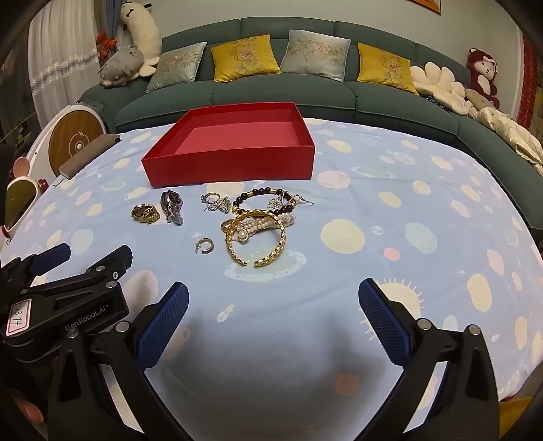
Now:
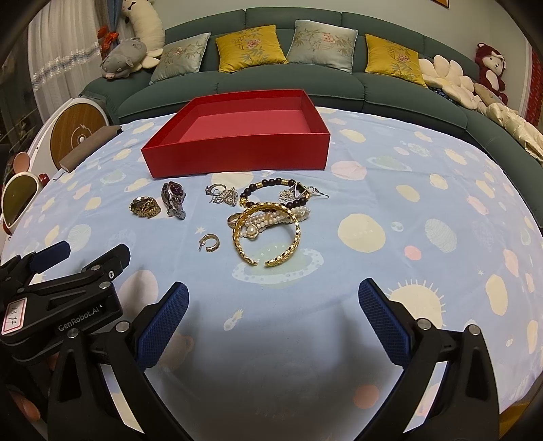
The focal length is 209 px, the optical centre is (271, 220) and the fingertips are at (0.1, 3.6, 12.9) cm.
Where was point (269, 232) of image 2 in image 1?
[258, 236]
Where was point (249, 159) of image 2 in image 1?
[241, 170]
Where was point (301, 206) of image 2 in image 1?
[287, 213]
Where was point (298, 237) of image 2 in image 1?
[283, 240]
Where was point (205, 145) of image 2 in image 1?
[200, 157]
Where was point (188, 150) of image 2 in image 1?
[184, 161]
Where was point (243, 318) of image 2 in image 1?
[234, 311]
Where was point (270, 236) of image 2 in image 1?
[259, 239]
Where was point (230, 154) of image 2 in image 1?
[223, 166]
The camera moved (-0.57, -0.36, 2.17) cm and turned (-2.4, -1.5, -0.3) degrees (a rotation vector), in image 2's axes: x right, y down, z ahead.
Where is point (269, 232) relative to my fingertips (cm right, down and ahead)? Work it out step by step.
Match in image 1: (258, 236)
Lens distortion: small
Without the rotation = (258, 236) rotated by (2.4, 1.5, 0.3) degrees = (263, 227)
Shift in x = 263 - 269 = -6 px, too small to triangulate
Depth by eye ≈ 19.2 cm
Right of the camera = (x - centre x) × depth / focal length = (269 - 271) × 19.2 / 209 = -0.2 cm
Down from the camera = (y - centre y) × depth / focal length = (232 - 220) × 19.2 / 209 = 1.1 cm
Offset = (right, down, depth) - fingertips = (-0.2, 1.1, 19.2) - (0.1, 3.6, 12.9) = (-0.3, -2.5, 6.3) cm
Would the fingertips close on that exact spot? no
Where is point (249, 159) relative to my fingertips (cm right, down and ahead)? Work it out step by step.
Match in image 1: (241, 170)
Lens distortion: small
Without the rotation = (241, 170) rotated by (2.4, 1.5, 0.3) degrees = (247, 161)
Shift in x = 247 - 249 = -2 px, too small to triangulate
Depth by eye ≈ 24.4 cm
Right of the camera ≈ -2.7 cm
Down from the camera ≈ -7.3 cm
Offset = (right, down, depth) - fingertips = (-2.7, -7.3, 24.4) - (0.1, 3.6, 12.9) = (-2.8, -10.9, 11.5) cm
Would the fingertips close on that exact spot? no
